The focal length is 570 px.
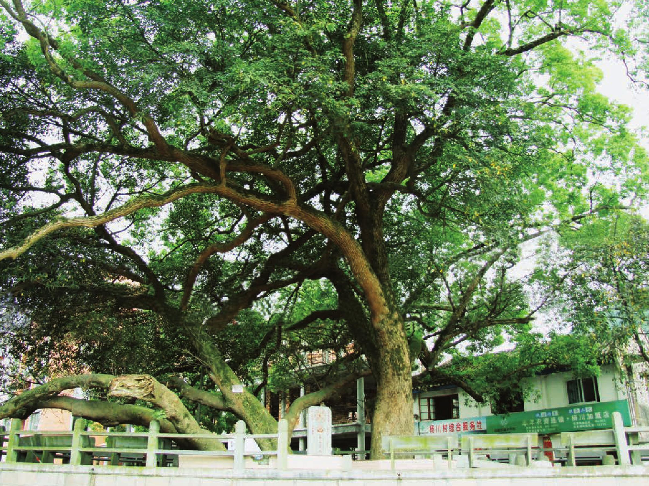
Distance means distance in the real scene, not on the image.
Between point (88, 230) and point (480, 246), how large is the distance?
10193mm

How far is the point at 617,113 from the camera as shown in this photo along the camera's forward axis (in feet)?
50.2

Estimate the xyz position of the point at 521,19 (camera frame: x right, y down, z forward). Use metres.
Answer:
(5.17, -5.88, 15.00)

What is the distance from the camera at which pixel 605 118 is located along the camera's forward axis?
1536cm

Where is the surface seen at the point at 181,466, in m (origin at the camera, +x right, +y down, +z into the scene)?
(-2.45, 3.82, 9.61)

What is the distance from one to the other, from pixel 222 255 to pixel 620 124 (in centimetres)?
1166

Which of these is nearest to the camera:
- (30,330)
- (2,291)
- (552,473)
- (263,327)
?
(552,473)

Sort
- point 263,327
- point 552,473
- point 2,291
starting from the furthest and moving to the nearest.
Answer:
point 263,327
point 2,291
point 552,473

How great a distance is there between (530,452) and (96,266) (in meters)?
10.4

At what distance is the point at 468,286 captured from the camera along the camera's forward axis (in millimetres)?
16287

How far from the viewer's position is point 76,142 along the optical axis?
1326cm

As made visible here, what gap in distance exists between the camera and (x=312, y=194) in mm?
15598

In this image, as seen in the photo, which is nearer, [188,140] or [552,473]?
[552,473]

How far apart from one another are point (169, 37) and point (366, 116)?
15.8 feet

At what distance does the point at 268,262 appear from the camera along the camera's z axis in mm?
15297

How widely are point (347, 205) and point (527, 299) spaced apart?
5850 mm

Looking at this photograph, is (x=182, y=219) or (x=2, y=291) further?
(x=182, y=219)

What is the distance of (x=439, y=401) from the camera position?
26.1 meters

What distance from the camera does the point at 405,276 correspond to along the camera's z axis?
16778 millimetres

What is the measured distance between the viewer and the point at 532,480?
878 cm

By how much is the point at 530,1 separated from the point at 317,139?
23.1 ft

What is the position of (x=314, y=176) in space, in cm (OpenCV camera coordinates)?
(-30, -192, 1628)

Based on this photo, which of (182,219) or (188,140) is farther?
(182,219)
